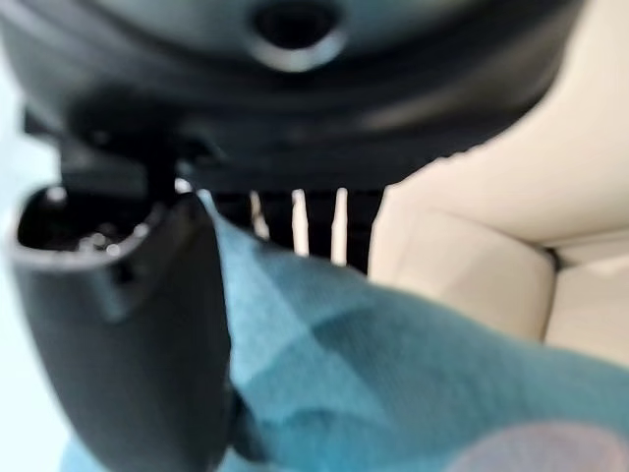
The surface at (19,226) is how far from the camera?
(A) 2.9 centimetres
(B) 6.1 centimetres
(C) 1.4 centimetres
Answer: (B) 6.1 centimetres
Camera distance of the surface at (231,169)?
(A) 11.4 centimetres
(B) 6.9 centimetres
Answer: (B) 6.9 centimetres
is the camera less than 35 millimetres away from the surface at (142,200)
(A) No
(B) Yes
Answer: (A) No
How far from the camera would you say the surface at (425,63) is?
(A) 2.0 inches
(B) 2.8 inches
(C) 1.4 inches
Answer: (A) 2.0 inches
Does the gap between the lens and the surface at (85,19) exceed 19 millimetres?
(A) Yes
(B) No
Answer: (A) Yes
